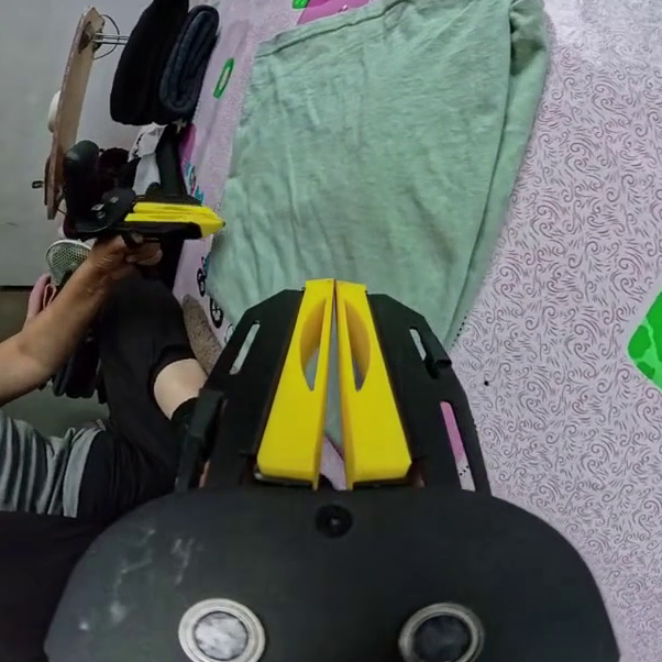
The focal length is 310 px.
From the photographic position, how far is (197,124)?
0.804 meters

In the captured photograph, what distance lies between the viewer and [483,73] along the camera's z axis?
18.8 cm

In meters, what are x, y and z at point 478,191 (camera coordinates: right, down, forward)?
(0.123, -0.111, 0.222)

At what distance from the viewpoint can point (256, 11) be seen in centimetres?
52.5

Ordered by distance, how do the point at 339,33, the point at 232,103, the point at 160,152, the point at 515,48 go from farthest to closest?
the point at 160,152, the point at 232,103, the point at 339,33, the point at 515,48

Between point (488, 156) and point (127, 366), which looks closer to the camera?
point (488, 156)

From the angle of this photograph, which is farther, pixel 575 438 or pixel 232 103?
pixel 232 103

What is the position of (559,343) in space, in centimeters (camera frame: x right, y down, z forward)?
(18.0, 1.6, 20.8)

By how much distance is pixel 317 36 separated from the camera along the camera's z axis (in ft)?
1.122

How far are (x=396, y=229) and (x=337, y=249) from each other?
0.085m

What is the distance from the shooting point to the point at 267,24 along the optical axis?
0.483 meters

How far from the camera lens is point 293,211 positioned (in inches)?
15.80

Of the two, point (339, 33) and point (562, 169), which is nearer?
point (562, 169)

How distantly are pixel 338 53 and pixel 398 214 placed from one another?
0.923 ft

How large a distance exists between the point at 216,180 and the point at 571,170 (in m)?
0.709

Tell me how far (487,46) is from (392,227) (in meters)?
0.198

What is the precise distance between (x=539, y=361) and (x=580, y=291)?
64 millimetres

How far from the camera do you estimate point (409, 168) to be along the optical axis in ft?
0.867

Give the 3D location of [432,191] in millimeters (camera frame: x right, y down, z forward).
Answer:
(93, -124, 253)

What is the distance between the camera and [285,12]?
0.431 meters

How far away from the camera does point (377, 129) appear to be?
0.918 feet

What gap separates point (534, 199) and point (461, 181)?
0.065 m

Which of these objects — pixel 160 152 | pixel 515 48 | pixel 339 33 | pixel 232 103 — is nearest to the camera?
pixel 515 48
